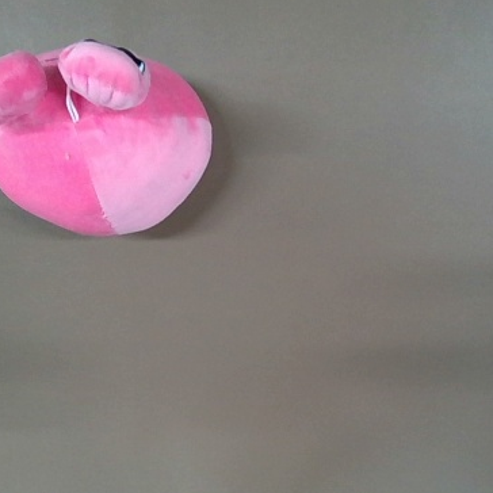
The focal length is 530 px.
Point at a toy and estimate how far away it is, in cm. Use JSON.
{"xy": [98, 132], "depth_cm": 36.6}
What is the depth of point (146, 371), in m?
0.59
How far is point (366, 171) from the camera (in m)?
0.52
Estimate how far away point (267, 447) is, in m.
0.62
